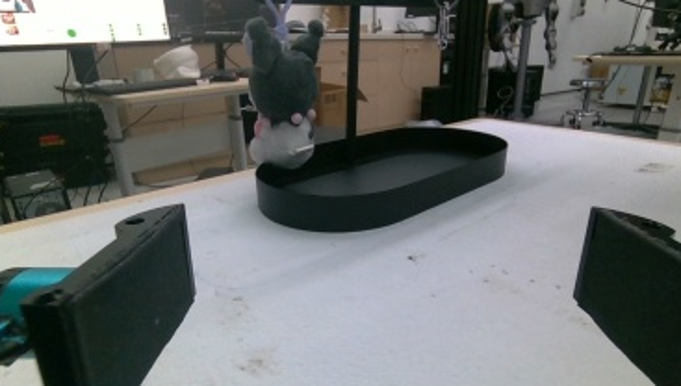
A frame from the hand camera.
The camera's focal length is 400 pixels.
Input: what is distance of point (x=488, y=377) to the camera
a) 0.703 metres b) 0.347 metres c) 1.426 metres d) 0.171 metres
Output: d) 0.171 metres
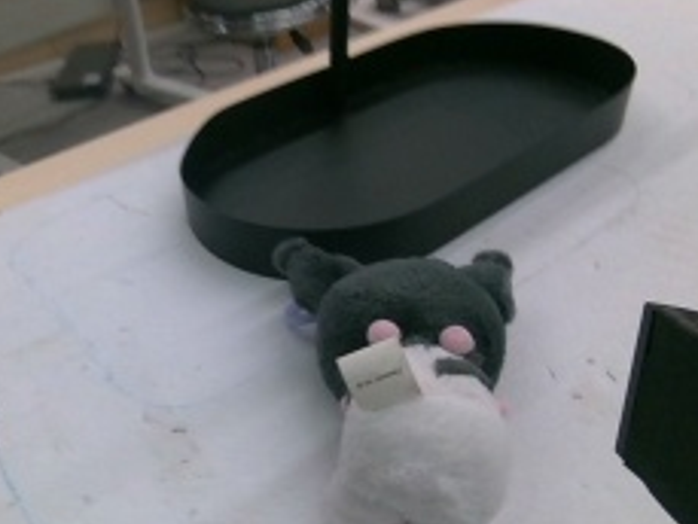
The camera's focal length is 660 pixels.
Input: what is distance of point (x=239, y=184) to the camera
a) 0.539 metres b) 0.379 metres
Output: b) 0.379 metres
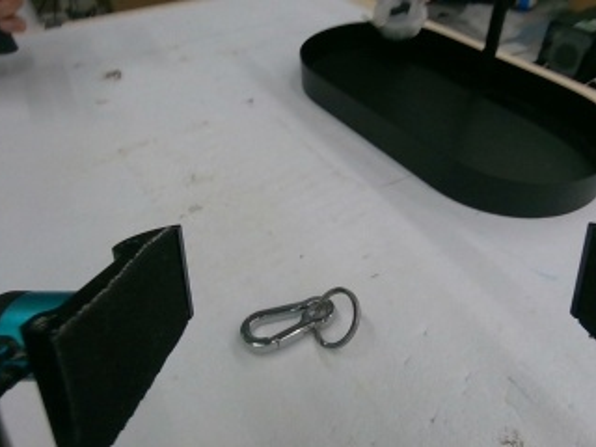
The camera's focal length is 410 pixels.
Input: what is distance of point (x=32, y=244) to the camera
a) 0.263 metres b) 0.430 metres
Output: a) 0.263 metres
